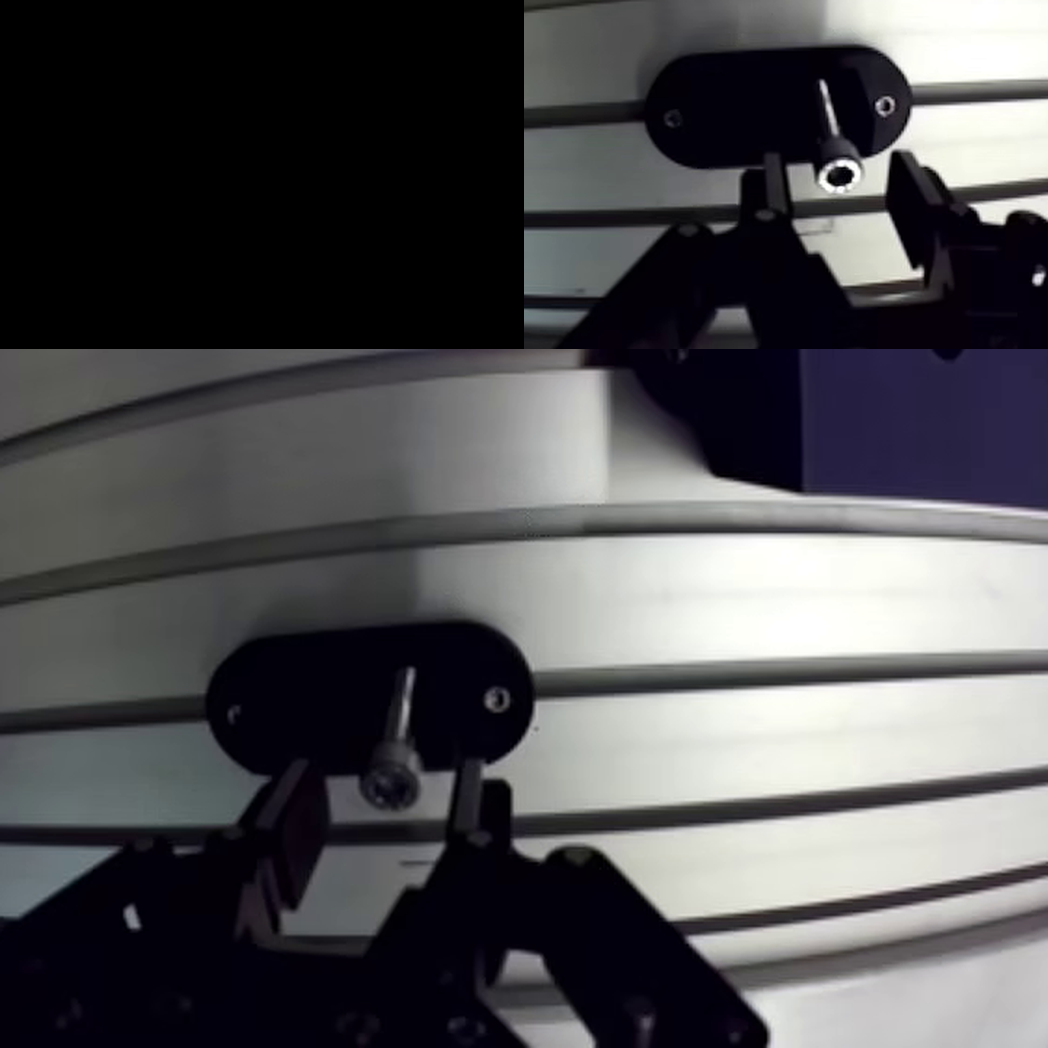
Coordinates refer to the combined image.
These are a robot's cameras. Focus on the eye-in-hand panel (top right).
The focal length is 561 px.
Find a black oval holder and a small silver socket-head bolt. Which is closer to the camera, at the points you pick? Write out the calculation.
Black oval holder: pixel (722, 110), depth ≈ 21.1 cm
Small silver socket-head bolt: pixel (837, 169), depth ≈ 18.0 cm
Depths: 18.0 < 21.1
Closer: small silver socket-head bolt
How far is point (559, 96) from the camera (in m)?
0.22
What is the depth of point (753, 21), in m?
0.21
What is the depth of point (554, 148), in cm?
22.9
